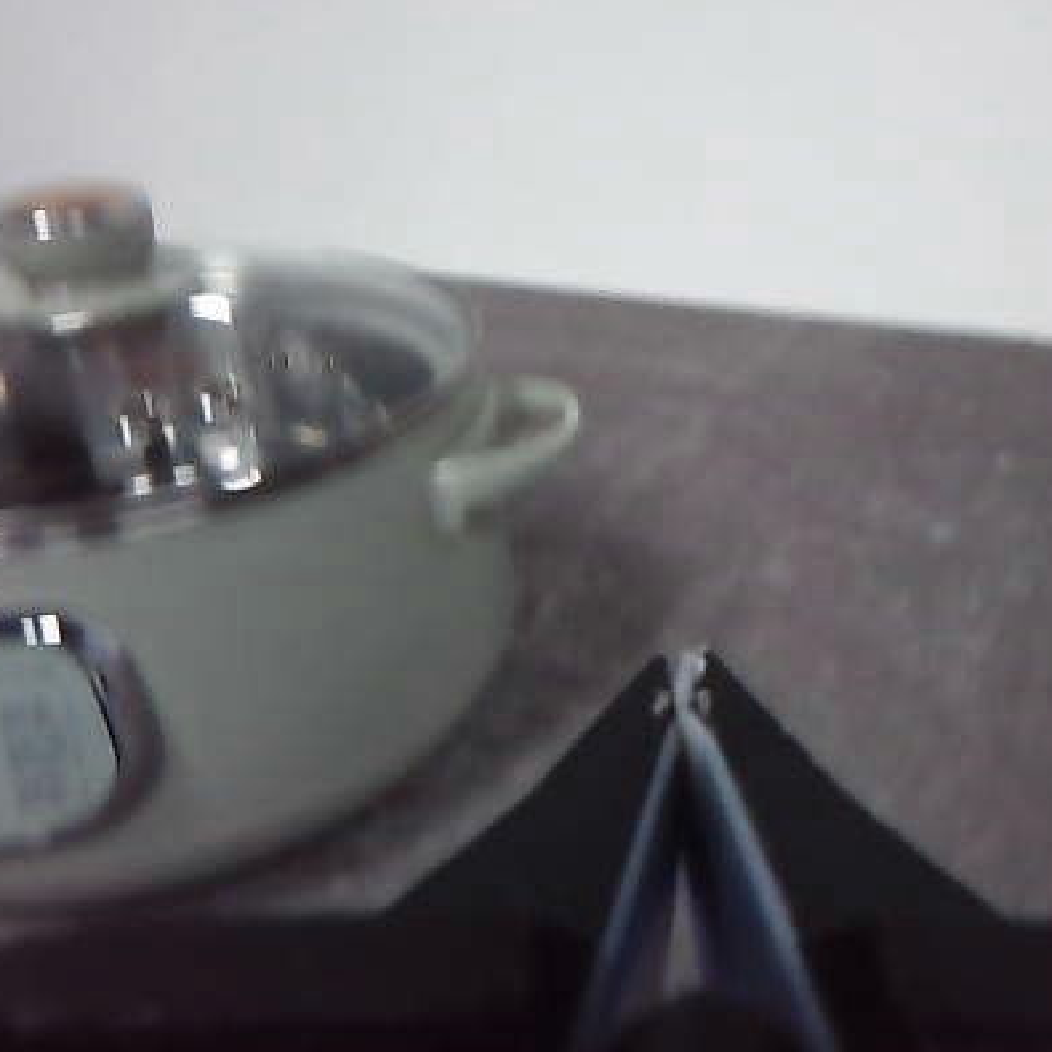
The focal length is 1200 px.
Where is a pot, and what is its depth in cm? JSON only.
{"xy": [163, 549], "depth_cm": 30.5}
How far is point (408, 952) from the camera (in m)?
0.056
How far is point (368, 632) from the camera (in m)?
0.352
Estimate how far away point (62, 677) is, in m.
0.301
